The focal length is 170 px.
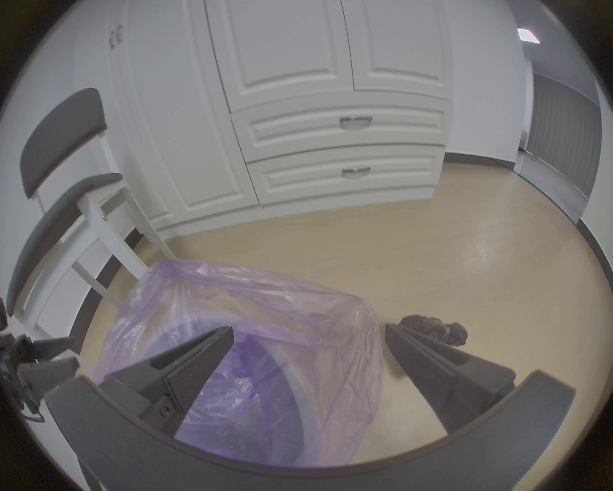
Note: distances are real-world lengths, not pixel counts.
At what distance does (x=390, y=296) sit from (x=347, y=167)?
460mm

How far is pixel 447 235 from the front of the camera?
49.0 cm

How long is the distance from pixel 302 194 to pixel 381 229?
1.092 feet

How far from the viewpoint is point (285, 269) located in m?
0.51

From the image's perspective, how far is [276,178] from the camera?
593mm

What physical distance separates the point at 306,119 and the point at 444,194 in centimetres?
76.2

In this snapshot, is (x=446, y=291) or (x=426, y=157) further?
(x=426, y=157)

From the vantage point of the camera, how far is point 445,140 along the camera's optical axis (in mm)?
462

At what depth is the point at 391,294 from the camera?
1.272 ft

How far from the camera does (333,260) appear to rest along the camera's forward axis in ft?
1.65

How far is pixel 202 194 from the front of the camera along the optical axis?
613 mm

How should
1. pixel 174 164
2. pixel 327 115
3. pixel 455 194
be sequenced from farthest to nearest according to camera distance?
pixel 455 194, pixel 174 164, pixel 327 115

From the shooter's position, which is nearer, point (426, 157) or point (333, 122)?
point (333, 122)

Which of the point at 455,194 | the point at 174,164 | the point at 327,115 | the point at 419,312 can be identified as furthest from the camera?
the point at 455,194

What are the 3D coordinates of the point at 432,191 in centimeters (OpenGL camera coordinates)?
(58.7, 25.1, -63.5)

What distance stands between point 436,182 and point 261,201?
77.2cm

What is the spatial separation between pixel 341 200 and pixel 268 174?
1.018 ft

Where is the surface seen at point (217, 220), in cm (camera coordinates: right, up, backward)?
(-41.9, 11.8, -72.1)

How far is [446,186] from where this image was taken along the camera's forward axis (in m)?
0.74

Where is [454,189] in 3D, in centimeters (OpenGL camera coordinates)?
(83.2, 31.7, -70.9)

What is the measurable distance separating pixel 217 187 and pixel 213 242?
0.24m

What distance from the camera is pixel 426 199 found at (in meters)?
0.67
